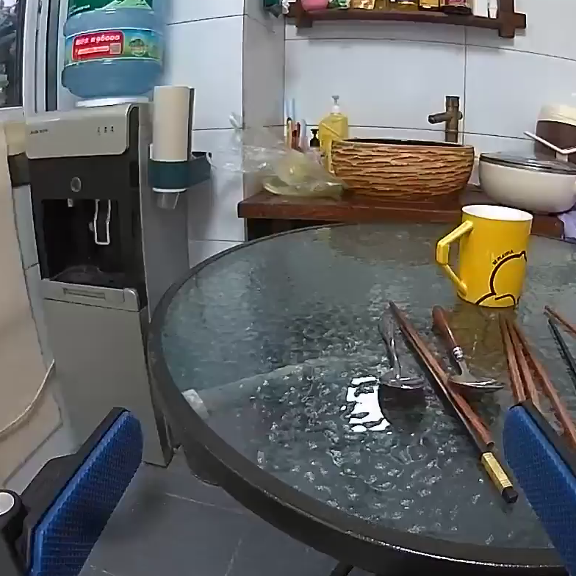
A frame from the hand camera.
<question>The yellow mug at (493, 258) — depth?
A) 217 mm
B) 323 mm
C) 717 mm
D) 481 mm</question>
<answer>D</answer>
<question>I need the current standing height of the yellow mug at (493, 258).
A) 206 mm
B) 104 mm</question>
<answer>B</answer>
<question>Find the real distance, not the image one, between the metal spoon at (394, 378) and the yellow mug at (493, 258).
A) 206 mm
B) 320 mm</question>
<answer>A</answer>
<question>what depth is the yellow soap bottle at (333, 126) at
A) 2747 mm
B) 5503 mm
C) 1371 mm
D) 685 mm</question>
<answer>C</answer>
